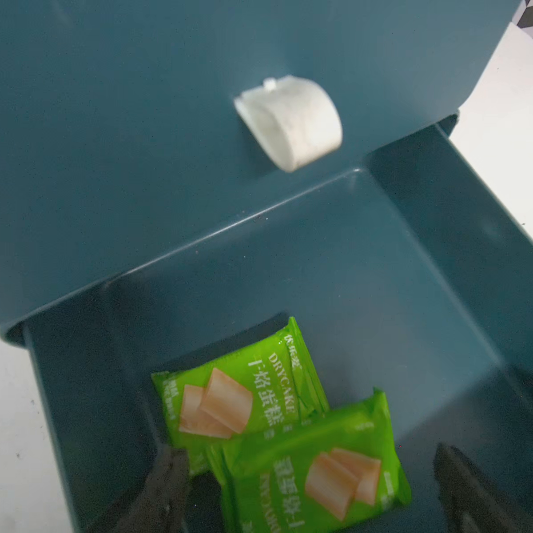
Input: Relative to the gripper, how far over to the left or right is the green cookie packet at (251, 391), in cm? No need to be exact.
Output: 2 cm to the left
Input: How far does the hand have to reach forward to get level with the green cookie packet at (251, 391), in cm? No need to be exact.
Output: 5 cm
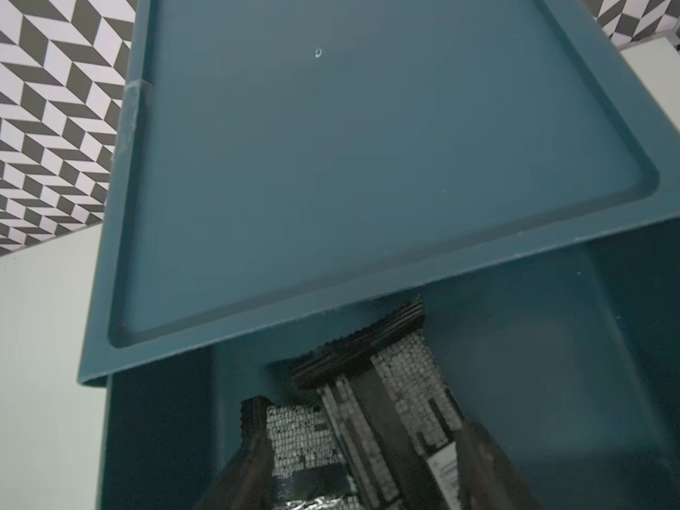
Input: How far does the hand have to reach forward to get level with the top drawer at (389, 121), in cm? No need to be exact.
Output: 7 cm
